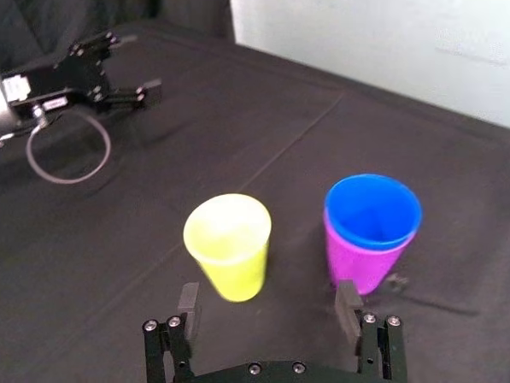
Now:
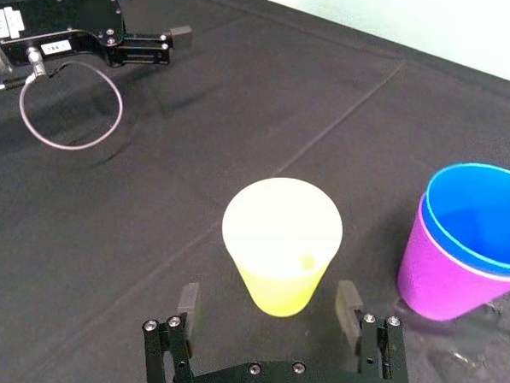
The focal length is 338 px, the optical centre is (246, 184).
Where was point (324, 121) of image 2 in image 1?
[277, 146]
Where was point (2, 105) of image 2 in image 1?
[9, 149]
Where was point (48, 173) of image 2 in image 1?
[50, 204]
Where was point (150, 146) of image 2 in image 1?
[135, 176]
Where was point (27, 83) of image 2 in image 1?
[33, 133]
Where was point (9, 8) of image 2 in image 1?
[18, 76]
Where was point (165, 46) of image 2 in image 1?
[140, 97]
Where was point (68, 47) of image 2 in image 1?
[64, 102]
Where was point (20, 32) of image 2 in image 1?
[27, 94]
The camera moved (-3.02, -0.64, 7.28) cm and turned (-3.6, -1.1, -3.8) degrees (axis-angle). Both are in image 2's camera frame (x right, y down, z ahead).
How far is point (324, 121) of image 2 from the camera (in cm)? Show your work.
Same point in image 1: (277, 146)
Lens distortion: small
With the camera's turn undone = (277, 146) rotated by (3.6, 1.1, 3.8) degrees = (287, 127)
Shift in x = 287 - 324 = -37 px
Pixels from centre = 287 - 246 = 41 px
Depth = (focal length * move right - pixels from centre * move ahead) / shift = (338 * (-3.02) - 41 * 7.28) / (-37) = (-1020.76 - 298.48) / (-37) = -1319.24 / (-37) = 35.7 cm
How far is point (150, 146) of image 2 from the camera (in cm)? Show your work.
Same point in image 1: (135, 176)
Lens distortion: small
With the camera's turn undone = (135, 176) rotated by (3.6, 1.1, 3.8) degrees = (143, 148)
Shift in x = 143 - 150 = -7 px, too small to triangulate
Estimated depth ~ 35.3 cm
